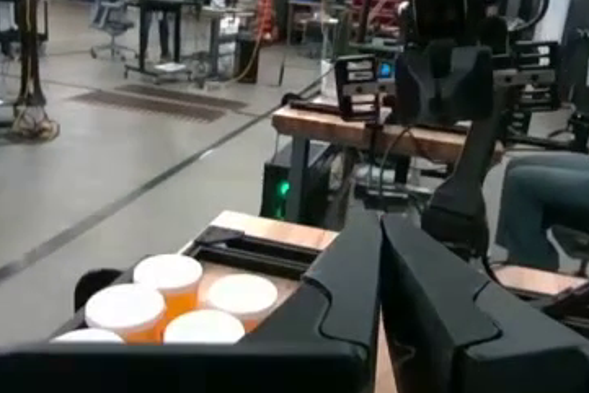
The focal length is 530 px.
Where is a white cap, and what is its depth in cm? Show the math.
Position in the image: (208, 325)
Edge pixels: (167, 326), (242, 326)
Size in the image = 242 − 167 = 75 px
Physical size ≈ 4.2 cm
Depth = focal length × physical size ÷ size in the image = 530 × 4.2 ÷ 75 = 29.7 cm
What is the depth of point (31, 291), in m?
2.178
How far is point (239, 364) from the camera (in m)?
0.035
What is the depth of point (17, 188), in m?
3.110
